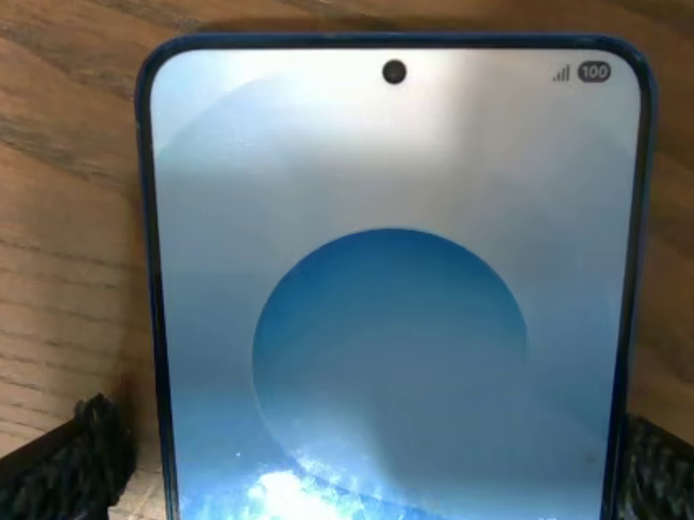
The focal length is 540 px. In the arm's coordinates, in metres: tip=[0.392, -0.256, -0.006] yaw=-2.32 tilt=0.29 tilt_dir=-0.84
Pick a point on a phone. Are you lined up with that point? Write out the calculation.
Phone: pixel (395, 176)
Going straight down, the gripper lands at: (357, 447)
Offset right in the image ≈ 0.005 m
Offset up in the image ≈ 0.049 m
Image right, in the arm's axes = (cos(yaw), sin(yaw)) = (cos(-2.32), sin(-2.32)) = (-0.681, -0.732)
Image up, in the arm's axes = (-sin(yaw), cos(yaw)) = (0.732, -0.681)
Move = offset right × image right + offset up × image up = 0.005 × (-0.681, -0.732) + 0.049 × (0.732, -0.681) = (0.032, -0.037) m
Goal = tip + move = (0.392, -0.256) + (0.032, -0.037) = (0.424, -0.293) m
Distance to move = √(0.032² + (-0.037)²) = 0.049 m
Lined up (within 0.02 m)? 0.049 ≥ 0.02, so no
